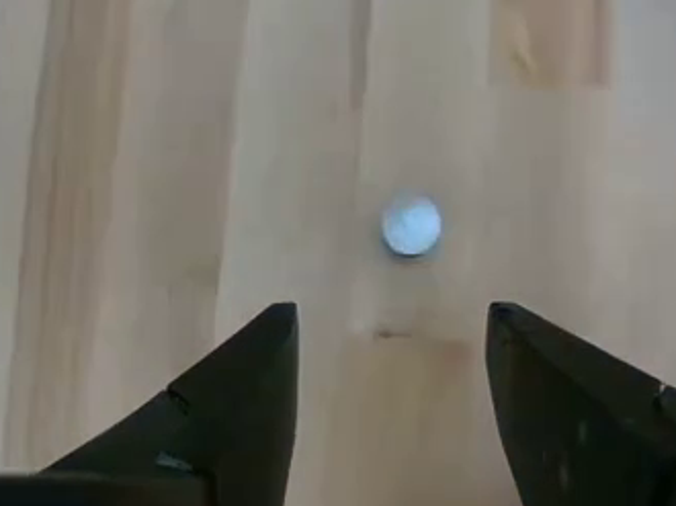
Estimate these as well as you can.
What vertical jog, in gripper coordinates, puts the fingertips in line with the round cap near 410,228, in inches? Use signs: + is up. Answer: -1.0
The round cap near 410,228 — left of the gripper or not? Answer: No
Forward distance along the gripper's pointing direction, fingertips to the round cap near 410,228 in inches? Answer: 4.7
